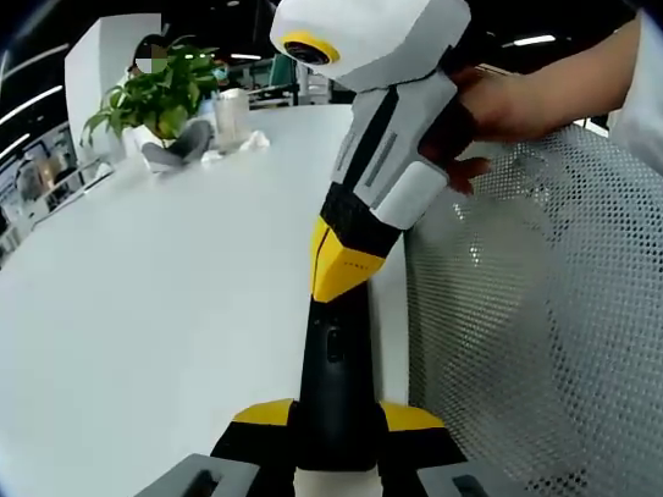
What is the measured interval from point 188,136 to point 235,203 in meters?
0.37

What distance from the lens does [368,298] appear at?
0.17m

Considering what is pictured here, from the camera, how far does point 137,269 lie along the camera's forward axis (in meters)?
0.21

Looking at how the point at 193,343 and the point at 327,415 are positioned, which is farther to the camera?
the point at 193,343

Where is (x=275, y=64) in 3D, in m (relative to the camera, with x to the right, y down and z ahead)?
(-0.352, -1.148, 1.270)

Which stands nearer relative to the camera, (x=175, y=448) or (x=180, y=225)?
(x=175, y=448)

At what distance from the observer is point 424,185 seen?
0.313 feet

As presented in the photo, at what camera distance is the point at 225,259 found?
0.22 meters

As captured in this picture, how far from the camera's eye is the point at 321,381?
0.388 feet

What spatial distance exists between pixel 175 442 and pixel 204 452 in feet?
0.07

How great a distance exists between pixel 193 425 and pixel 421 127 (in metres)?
0.18

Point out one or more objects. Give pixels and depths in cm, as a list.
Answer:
- potted plant (156, 94): 39.9 cm
- cup (231, 115): 48.7 cm
- slim black remote control (336, 366): 12.3 cm

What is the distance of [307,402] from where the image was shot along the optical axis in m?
0.11

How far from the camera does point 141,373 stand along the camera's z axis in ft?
0.41

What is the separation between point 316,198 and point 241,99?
368 mm

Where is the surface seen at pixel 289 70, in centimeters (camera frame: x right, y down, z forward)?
(-26.9, -113.3, 133.3)

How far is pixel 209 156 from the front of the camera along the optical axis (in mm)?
471

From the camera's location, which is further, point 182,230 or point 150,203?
point 150,203
